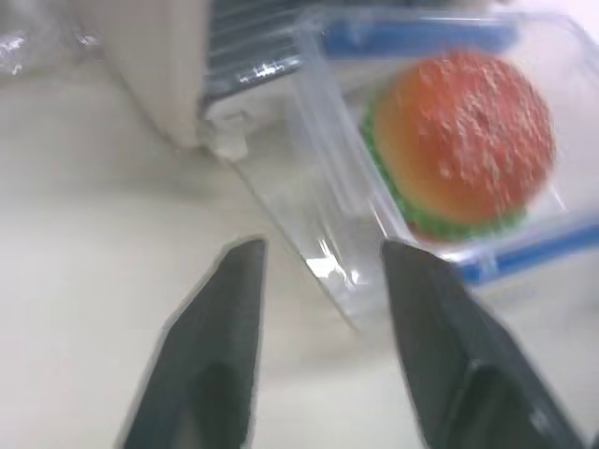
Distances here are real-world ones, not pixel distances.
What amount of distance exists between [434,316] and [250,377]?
0.117ft

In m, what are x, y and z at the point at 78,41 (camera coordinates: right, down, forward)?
(-0.141, -0.117, 0.231)

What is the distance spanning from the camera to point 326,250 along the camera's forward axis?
0.228 m

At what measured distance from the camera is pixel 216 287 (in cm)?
7.2

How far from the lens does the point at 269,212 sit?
22.9 centimetres

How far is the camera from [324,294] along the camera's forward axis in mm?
217

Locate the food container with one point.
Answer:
(441,178)

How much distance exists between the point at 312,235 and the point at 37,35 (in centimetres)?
20.1

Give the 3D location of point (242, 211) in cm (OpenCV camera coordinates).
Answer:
(-3.5, -0.8, 22.6)

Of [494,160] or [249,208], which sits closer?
[494,160]

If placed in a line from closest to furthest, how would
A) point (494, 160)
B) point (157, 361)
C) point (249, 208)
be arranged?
point (157, 361), point (494, 160), point (249, 208)

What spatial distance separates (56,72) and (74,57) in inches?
0.60

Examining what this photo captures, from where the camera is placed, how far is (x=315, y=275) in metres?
0.221

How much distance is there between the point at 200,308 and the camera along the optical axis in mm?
68

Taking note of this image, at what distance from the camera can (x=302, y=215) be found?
0.764 feet

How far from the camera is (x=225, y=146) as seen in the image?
8.94 inches

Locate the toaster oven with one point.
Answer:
(160, 65)
